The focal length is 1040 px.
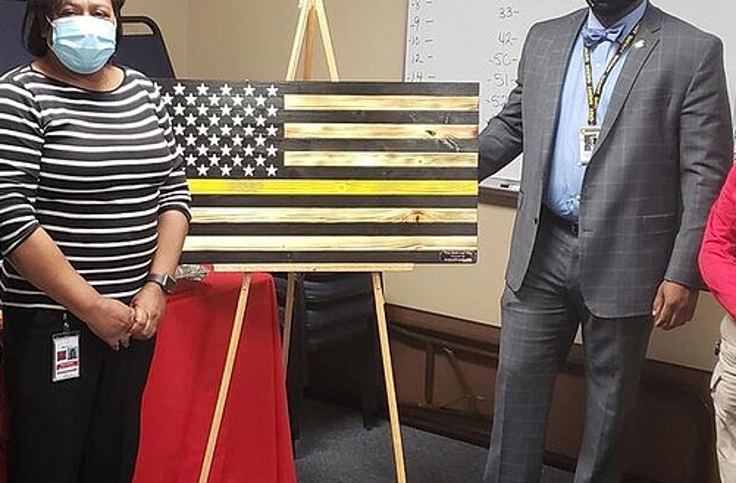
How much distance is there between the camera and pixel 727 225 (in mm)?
2430

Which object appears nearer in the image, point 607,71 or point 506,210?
point 607,71

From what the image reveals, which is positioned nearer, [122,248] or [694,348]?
[122,248]

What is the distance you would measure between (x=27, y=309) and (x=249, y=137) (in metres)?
0.74

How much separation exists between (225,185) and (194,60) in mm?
2004

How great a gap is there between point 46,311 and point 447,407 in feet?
6.53

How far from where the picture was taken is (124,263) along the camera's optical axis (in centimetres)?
226

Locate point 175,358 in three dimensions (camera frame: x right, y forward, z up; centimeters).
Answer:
(-53, 285, -32)

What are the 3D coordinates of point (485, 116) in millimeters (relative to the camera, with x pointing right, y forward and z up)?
(414, 3677, 440)

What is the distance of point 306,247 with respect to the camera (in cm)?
268

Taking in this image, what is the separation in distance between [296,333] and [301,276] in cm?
21

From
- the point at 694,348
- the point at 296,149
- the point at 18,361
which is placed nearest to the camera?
the point at 18,361

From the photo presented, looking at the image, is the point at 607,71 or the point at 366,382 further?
the point at 366,382

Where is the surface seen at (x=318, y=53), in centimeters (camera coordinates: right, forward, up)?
(-20, 405, 73)

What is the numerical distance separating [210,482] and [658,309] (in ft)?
4.51

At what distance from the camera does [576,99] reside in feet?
8.90

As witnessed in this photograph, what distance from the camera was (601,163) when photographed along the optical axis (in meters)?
2.63

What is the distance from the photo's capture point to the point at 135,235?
2254 millimetres

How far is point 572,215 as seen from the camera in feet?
8.94

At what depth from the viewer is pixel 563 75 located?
8.96ft

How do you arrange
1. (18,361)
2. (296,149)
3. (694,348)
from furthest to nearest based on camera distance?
1. (694,348)
2. (296,149)
3. (18,361)

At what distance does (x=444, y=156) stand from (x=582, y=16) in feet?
1.73

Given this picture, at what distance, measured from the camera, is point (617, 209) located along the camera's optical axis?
8.67 feet
